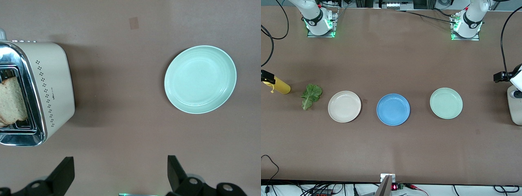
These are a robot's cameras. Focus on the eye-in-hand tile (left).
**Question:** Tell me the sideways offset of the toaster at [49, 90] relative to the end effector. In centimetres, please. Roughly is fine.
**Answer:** My estimate is 19 cm left.

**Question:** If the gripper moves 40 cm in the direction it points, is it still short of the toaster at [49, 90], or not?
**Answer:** Nope.

